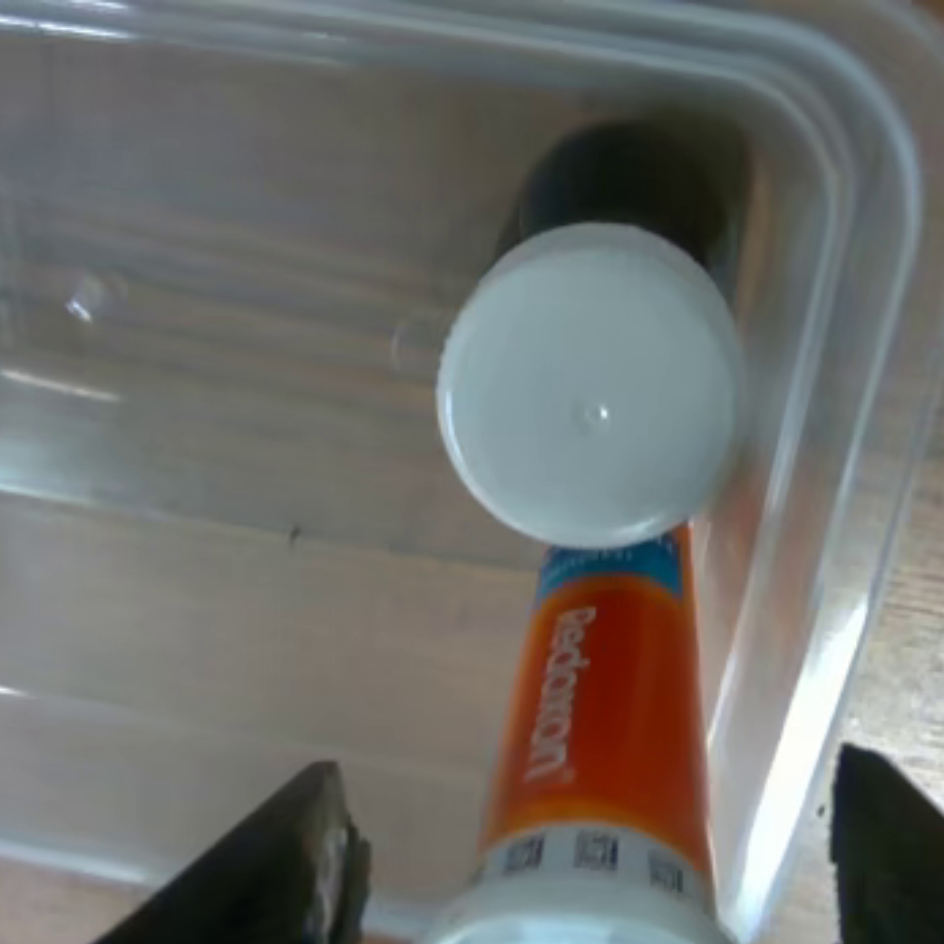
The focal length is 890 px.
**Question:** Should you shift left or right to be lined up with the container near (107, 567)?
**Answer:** left

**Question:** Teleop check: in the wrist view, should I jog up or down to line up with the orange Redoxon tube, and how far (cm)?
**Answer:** up 1.0 cm

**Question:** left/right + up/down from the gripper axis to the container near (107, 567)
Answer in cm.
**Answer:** left 12.0 cm; down 4.6 cm

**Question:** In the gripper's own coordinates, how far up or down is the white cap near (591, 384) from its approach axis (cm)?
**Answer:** up 4.6 cm

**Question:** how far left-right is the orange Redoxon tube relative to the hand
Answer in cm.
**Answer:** right 0.5 cm

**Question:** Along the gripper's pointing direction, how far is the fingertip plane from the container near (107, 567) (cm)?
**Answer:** roughly 13.2 cm

